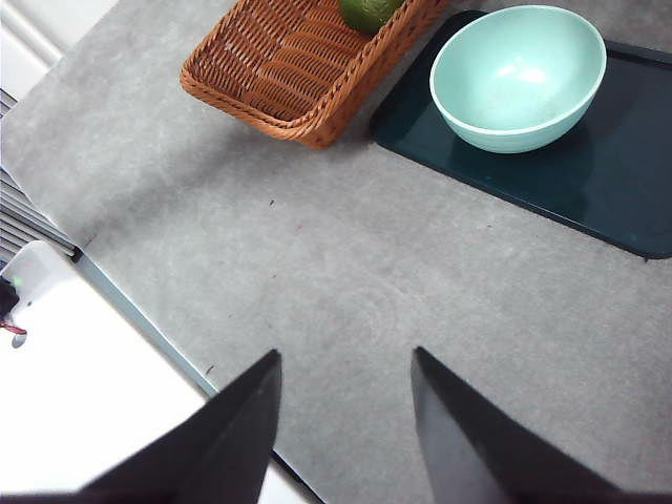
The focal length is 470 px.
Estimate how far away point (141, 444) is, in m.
0.377
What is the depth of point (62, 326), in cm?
46.1
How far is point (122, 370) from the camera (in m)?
0.415
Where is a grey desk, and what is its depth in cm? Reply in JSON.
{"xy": [368, 284], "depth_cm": 37.3}
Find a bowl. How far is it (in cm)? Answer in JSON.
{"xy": [517, 77], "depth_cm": 39.4}
